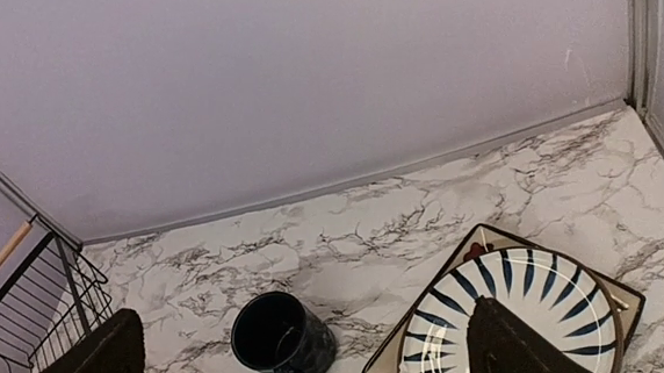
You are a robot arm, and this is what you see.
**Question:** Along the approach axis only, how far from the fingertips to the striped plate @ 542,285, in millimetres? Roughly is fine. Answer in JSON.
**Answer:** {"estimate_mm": 154}

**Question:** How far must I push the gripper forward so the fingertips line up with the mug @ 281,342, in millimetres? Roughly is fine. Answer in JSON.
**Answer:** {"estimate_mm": 219}

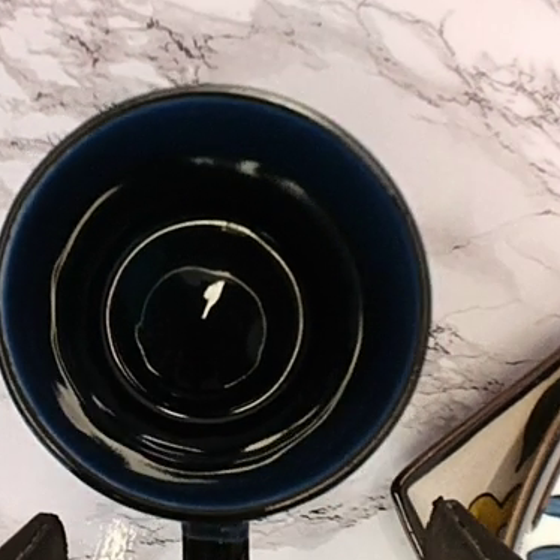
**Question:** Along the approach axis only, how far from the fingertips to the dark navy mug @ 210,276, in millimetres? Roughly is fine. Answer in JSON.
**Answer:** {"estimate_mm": 97}

